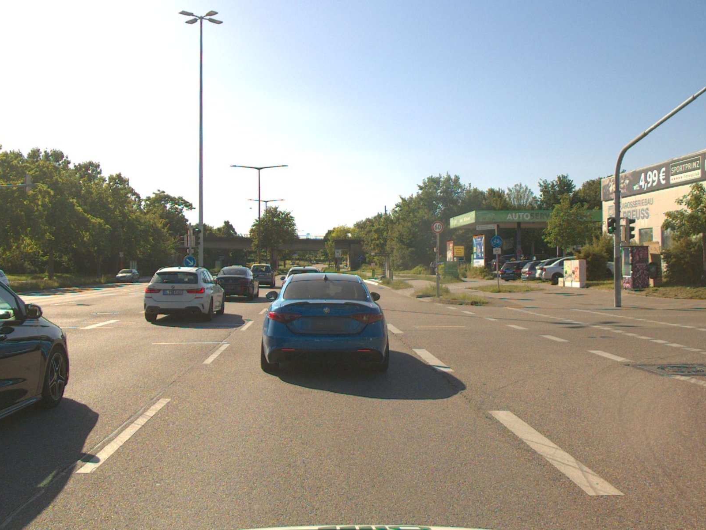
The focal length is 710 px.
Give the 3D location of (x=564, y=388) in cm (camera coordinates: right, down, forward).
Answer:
(271, 152, 924)

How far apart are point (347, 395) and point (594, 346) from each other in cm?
733

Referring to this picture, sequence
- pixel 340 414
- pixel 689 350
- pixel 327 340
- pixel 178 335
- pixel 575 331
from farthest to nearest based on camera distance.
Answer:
pixel 575 331 > pixel 178 335 > pixel 689 350 > pixel 327 340 > pixel 340 414

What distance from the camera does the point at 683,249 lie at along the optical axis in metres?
32.5

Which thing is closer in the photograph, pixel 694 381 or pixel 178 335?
pixel 694 381

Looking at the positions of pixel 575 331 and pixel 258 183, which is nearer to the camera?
pixel 575 331

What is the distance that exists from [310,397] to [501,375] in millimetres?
3338

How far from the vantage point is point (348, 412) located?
25.0 ft

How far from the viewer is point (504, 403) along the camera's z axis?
8203 mm

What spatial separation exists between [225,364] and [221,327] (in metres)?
6.70

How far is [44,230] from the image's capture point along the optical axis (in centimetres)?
5930

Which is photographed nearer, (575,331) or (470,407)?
(470,407)

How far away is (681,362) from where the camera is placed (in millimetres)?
11898

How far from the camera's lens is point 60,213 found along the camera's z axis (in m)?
68.1

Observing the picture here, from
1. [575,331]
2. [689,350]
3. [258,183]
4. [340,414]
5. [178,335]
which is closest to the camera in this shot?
[340,414]

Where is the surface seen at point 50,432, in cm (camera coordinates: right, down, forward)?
(-279, 147, 652)

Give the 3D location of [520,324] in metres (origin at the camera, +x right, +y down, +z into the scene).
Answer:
(4.54, 1.53, 19.40)

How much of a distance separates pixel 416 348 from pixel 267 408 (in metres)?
6.30

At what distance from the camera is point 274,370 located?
33.0ft

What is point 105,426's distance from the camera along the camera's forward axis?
682 cm

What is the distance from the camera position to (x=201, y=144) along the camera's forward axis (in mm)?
38349

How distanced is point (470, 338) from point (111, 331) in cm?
812

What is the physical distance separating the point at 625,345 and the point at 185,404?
9712 mm
